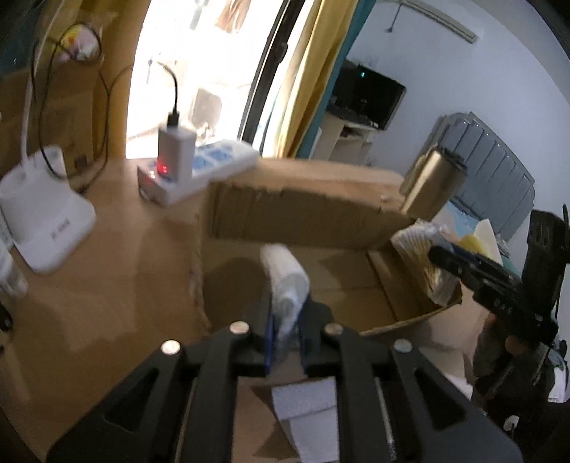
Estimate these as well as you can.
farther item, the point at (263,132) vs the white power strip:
the point at (263,132)
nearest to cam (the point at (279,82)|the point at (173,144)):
the point at (173,144)
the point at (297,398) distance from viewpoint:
4.8 inches
